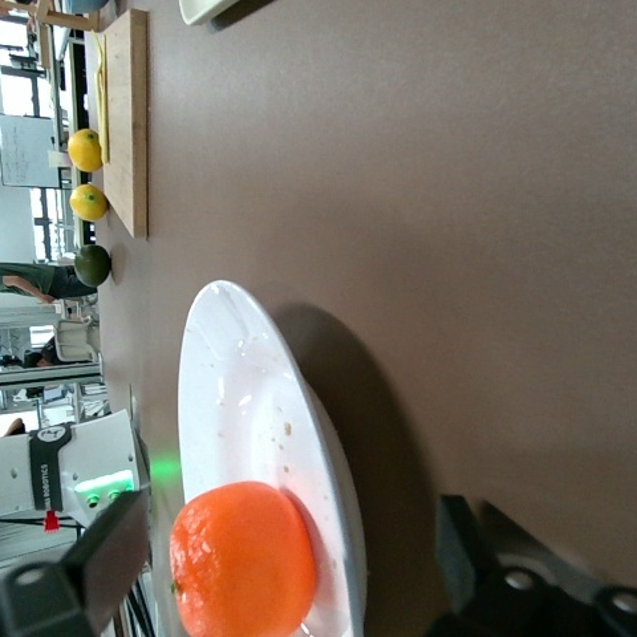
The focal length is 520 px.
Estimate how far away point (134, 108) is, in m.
0.551
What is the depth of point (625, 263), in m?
0.097
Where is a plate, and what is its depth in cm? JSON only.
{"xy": [254, 424], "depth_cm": 27.8}
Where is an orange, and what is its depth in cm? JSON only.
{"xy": [242, 563], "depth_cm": 20.4}
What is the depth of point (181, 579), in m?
0.215
